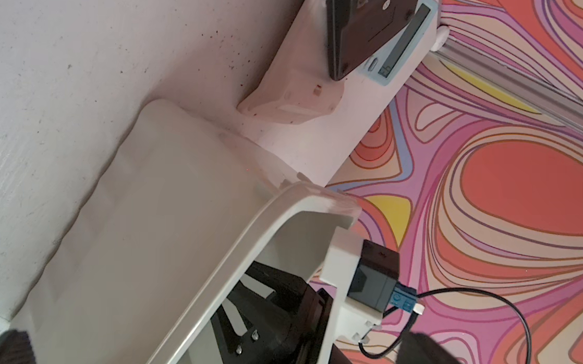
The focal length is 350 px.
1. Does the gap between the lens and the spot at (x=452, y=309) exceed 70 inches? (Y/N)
N
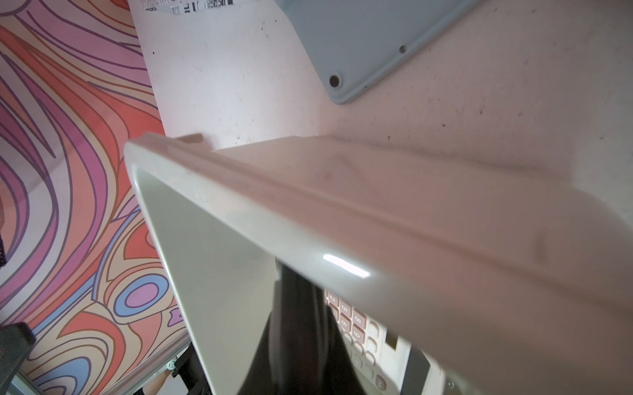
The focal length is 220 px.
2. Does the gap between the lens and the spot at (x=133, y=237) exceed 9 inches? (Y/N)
Y
